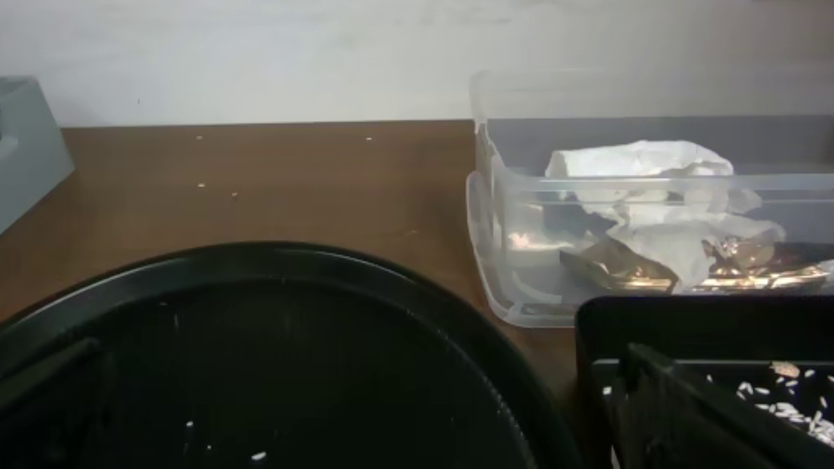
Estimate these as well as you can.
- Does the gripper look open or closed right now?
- Open, fingers wide apart
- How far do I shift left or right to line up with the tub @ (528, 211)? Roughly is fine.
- Right by 0.09 metres.
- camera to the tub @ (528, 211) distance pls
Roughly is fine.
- 0.29 metres.
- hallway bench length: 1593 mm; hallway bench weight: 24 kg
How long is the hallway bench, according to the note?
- The hallway bench is 1593 mm long.
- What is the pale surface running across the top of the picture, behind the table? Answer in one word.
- Wall
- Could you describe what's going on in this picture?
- A brown tabletop stands against a pale wall, with a large round black tray or dish at the front that has a few white specks on it. To the right are a clear plastic container holding crumpled white tissue and shiny wrapping, and a black container with white grains in it. Dark gripper fingers show at the bottom, and part of a grey object sits at the left edge.
